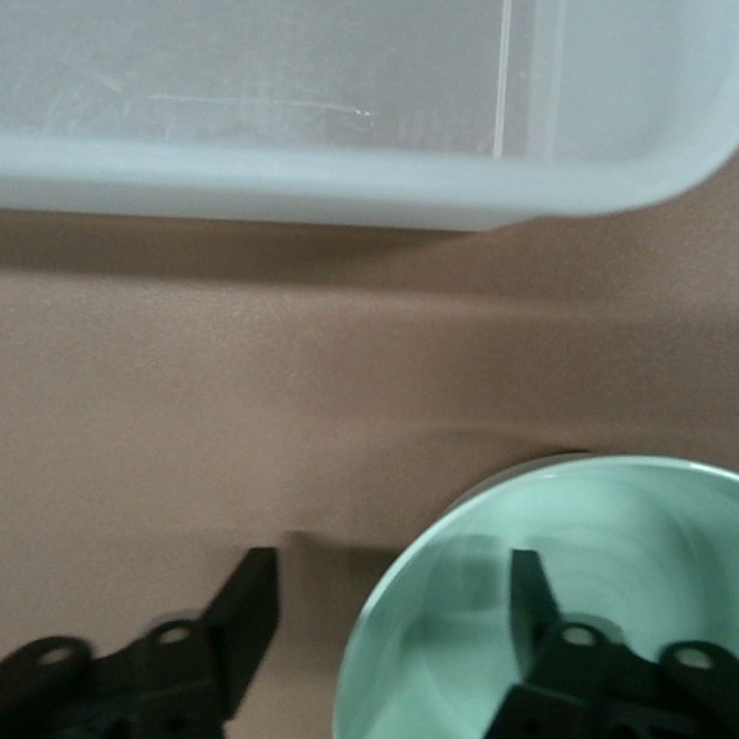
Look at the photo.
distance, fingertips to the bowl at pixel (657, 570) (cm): 7.3
